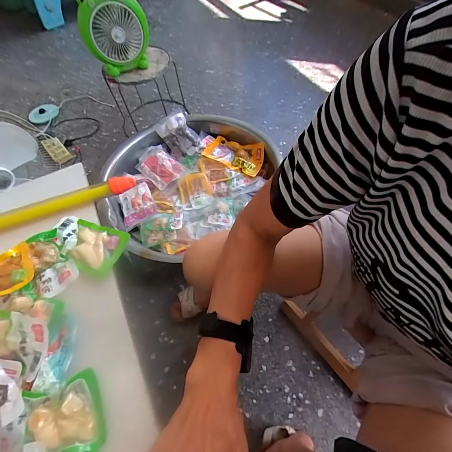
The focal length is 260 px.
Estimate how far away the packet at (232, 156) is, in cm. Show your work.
Edges: (204, 147), (261, 169)
Actual size ≈ 23.5 cm
Size in pixels = √((261 − 204)² + (169 − 147)²) = 61 px
Depth = focal length × actual size / size in pixels = 260 × 23.5 / 61 = 100.2 cm
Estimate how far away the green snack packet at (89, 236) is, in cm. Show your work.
Edges: (54, 227), (125, 249)
Actual size ≈ 12.2 cm
Size in pixels = √((125 − 54)² + (249 − 227)²) = 74 px
Depth = focal length × actual size / size in pixels = 260 × 12.2 / 74 = 42.9 cm
